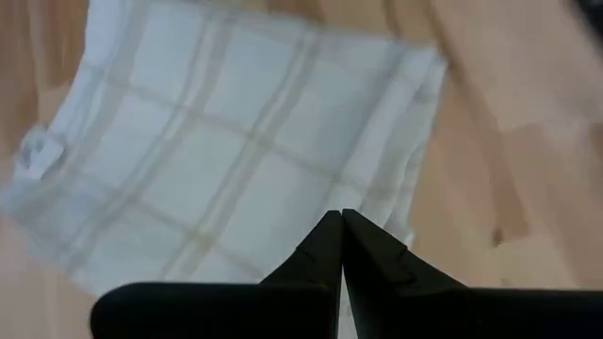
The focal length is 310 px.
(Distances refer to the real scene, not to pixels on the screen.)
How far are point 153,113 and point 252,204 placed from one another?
120 millimetres

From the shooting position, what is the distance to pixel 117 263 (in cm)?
23.1

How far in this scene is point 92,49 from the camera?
28.0 centimetres

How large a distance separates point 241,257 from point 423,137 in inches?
6.41

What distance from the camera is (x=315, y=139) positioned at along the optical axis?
23.9 cm

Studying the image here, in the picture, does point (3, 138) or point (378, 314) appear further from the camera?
point (3, 138)

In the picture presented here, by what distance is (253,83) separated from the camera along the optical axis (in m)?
0.257

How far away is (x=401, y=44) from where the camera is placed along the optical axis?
0.250 m

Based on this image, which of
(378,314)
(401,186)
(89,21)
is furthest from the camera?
(89,21)

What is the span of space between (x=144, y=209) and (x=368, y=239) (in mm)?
216

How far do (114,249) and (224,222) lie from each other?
0.089 metres

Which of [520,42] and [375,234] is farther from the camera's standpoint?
[520,42]

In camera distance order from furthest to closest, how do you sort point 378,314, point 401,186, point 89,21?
point 89,21 > point 401,186 > point 378,314

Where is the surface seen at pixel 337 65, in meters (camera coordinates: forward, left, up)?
(0.250, -0.028, 0.088)

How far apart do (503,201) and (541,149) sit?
0.163ft

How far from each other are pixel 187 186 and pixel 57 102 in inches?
5.98

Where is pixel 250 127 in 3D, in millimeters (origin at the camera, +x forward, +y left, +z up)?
(248, 44, 37)

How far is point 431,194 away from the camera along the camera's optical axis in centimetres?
22.1

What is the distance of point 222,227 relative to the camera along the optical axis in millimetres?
231

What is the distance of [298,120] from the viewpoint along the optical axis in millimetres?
244

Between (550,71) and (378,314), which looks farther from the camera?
(550,71)

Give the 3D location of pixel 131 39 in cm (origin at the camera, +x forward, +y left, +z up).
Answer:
(27.9, 15.9, 12.4)

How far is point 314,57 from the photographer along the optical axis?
25.5 cm
